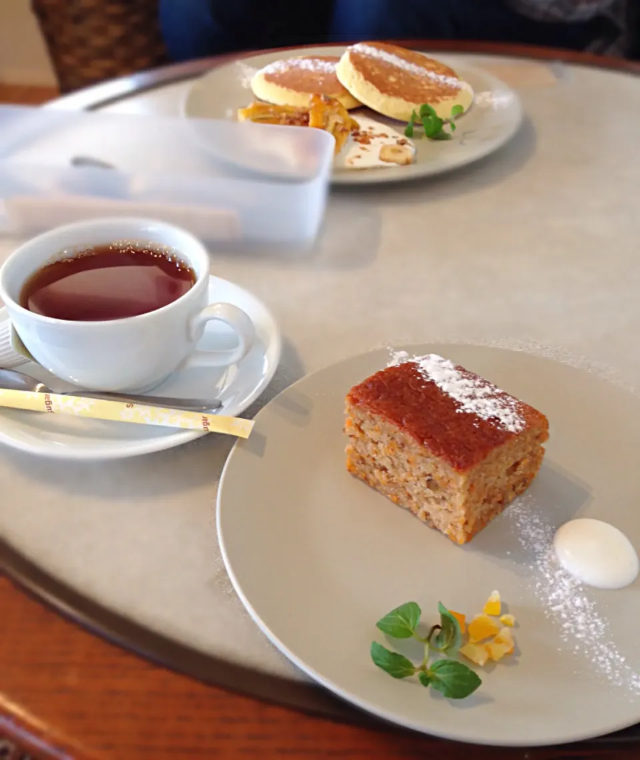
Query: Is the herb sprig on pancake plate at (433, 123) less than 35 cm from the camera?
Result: no
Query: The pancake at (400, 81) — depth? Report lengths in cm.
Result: approx. 74.8 cm
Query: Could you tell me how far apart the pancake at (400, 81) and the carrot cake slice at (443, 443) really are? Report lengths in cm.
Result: approx. 36.1 cm
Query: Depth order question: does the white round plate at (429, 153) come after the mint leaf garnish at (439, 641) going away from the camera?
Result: yes
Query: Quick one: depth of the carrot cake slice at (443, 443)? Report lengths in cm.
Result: approx. 47.0 cm
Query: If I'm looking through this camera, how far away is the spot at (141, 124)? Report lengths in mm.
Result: approx. 714 mm
